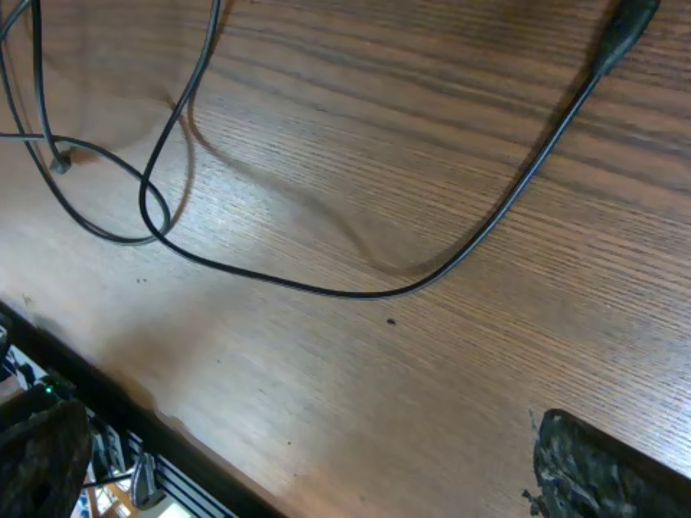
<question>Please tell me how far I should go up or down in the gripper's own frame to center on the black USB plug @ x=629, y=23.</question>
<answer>up 7.7 cm</answer>
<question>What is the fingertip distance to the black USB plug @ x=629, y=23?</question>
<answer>14.5 cm</answer>
